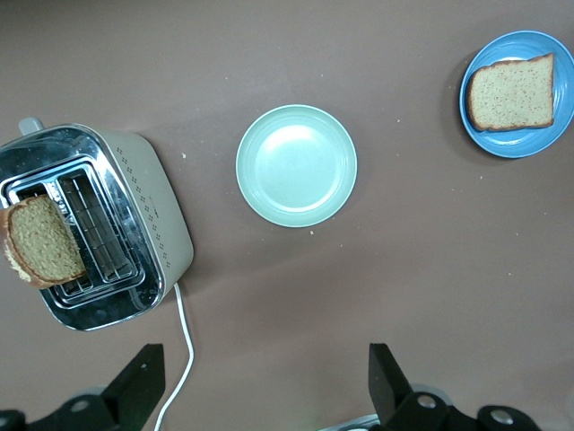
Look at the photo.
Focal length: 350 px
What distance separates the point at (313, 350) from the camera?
Around 654 millimetres.
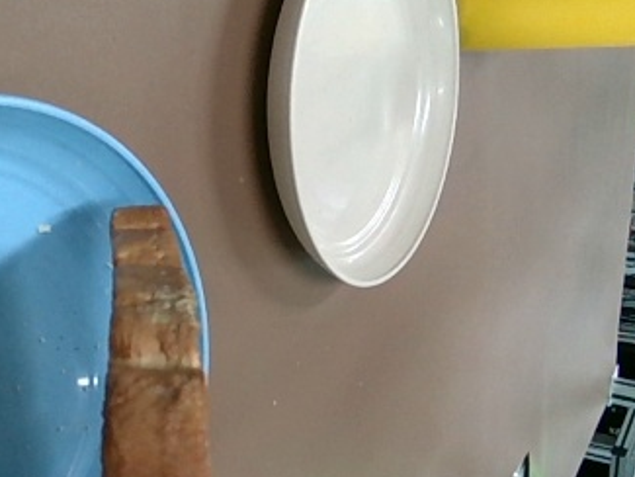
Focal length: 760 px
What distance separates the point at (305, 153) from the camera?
Around 390 millimetres.
